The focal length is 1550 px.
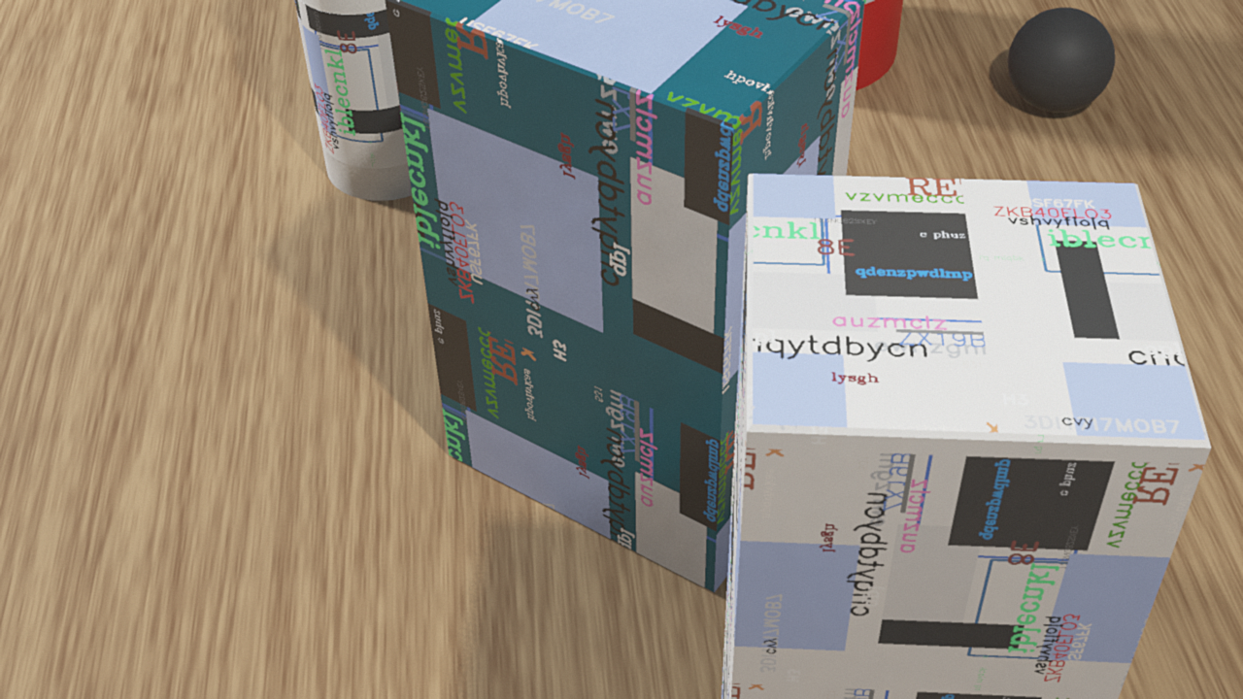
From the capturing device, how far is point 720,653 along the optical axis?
1.406 feet

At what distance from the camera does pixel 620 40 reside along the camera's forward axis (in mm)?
353

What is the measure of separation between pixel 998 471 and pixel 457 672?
23.1 cm

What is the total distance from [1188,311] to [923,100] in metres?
0.143

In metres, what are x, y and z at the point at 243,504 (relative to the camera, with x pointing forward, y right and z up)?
(0.470, -0.114, -0.047)

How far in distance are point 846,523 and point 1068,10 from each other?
401mm

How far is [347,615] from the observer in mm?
440

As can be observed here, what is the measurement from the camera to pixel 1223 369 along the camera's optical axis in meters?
0.504

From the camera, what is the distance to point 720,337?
373 mm

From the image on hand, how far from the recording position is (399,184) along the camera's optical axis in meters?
0.570

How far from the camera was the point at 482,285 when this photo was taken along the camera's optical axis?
1.366 ft

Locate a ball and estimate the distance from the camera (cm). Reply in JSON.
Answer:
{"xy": [1061, 59], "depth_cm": 57.7}

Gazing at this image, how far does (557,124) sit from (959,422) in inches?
6.32

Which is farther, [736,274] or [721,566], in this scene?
[721,566]

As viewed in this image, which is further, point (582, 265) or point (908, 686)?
point (582, 265)

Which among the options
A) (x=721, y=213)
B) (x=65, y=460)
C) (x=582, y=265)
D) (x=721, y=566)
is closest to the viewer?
(x=721, y=213)

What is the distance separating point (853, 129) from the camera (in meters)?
0.600

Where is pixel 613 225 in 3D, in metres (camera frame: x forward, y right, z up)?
(0.370, -0.002, 0.030)
